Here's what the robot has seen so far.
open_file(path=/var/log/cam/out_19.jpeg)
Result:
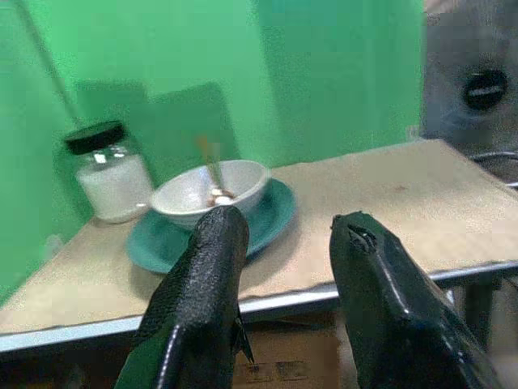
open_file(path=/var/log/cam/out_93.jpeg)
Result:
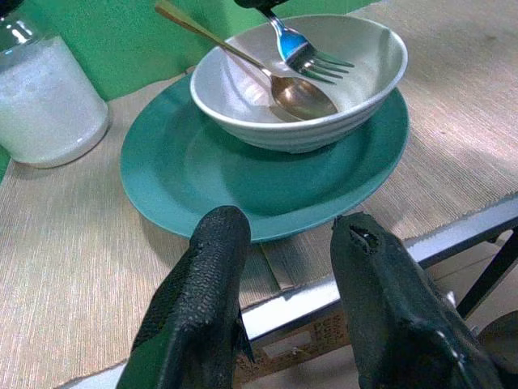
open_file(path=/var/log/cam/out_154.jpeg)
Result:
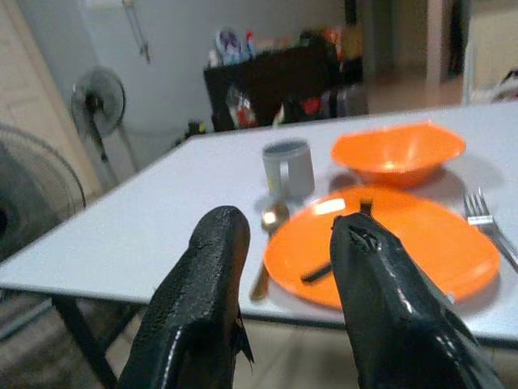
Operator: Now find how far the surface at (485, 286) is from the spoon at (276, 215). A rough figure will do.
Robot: Around 252 mm.
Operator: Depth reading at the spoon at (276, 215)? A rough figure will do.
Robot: Around 462 mm.
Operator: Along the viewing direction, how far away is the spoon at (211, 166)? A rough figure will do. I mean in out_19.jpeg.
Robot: Around 503 mm.
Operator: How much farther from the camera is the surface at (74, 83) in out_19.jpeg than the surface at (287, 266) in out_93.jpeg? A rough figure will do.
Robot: 338 mm.
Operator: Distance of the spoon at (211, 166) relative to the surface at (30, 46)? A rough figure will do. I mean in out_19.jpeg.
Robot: Around 349 mm.
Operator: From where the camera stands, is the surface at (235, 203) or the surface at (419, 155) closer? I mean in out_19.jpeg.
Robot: The surface at (235, 203).
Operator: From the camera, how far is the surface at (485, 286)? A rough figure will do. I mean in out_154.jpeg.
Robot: Around 300 mm.
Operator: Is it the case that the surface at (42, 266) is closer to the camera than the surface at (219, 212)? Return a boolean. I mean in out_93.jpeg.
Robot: False
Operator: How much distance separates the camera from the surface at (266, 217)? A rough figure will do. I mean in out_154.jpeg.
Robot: Around 464 mm.
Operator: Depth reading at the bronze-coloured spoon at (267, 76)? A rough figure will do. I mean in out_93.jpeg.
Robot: Around 283 mm.
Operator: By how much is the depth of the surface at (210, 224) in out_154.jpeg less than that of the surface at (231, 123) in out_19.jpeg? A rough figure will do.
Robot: 490 mm.
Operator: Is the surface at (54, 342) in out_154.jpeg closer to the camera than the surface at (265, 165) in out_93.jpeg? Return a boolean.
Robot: False
